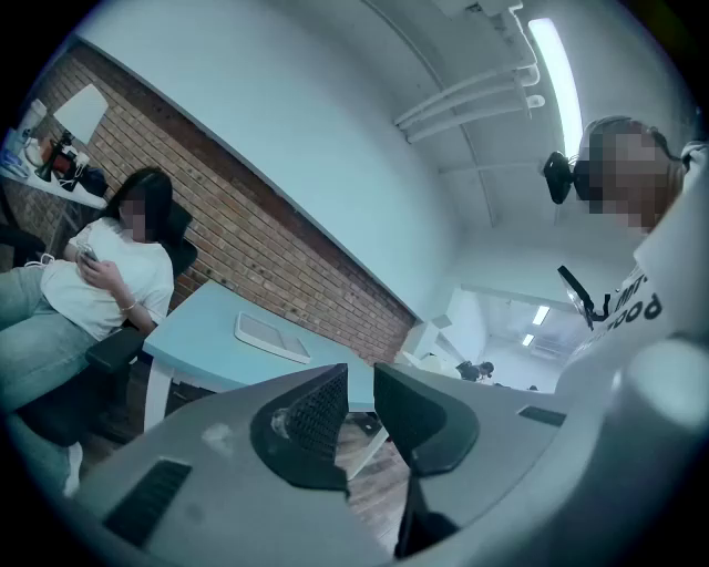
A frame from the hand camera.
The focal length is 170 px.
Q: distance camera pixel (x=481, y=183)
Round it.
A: 1.7 m
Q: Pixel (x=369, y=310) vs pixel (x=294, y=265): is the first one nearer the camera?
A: no
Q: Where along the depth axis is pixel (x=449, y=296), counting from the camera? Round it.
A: 2.1 m
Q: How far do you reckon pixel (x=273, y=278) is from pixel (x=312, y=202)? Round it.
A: 0.6 m
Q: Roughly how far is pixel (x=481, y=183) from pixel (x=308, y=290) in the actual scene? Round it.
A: 2.4 m
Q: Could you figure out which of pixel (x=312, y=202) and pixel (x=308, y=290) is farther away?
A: pixel (x=308, y=290)
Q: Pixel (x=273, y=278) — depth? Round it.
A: 1.1 m
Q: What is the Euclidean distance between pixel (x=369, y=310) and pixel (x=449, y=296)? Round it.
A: 1.2 m
